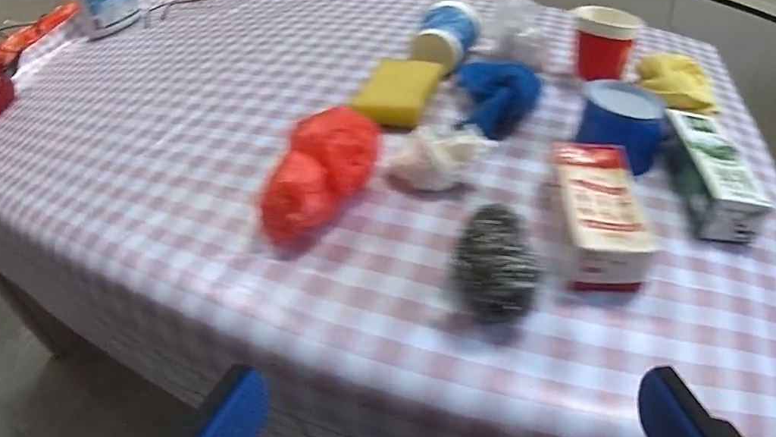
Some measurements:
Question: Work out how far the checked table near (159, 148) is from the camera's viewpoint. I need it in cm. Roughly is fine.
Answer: 38 centimetres

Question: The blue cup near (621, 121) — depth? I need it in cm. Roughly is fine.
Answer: 33 centimetres

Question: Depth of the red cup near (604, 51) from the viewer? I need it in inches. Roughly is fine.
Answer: 17 inches

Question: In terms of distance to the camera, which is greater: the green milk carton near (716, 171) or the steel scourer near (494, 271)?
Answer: The green milk carton

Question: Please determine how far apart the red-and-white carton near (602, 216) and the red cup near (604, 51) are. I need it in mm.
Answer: 249 millimetres

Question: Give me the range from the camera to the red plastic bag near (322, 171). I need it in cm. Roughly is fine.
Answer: 28 centimetres

